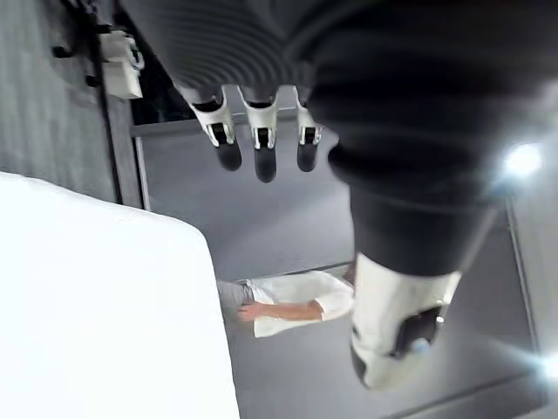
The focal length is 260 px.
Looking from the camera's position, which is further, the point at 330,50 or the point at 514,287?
the point at 514,287

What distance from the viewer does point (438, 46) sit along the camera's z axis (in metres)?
0.040

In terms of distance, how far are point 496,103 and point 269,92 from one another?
0.078 m

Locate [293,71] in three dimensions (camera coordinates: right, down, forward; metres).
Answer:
(0.001, -0.034, 0.060)

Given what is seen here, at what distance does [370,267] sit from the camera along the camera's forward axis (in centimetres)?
7.2

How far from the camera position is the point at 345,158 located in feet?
0.199

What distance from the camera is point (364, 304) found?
8.0 cm

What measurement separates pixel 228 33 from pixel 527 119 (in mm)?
61

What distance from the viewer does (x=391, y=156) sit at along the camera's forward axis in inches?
2.25

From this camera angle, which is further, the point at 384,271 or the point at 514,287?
the point at 514,287

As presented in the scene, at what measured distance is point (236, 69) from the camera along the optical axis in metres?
0.068

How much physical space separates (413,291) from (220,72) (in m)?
0.078

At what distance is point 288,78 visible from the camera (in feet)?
0.213

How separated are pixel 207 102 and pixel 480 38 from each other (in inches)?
4.38

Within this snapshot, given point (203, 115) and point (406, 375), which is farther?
point (203, 115)

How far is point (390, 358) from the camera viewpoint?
3.00 inches

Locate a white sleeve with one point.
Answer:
[335, 301]

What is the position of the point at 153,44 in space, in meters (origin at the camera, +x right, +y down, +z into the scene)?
(-0.035, -0.045, 0.069)
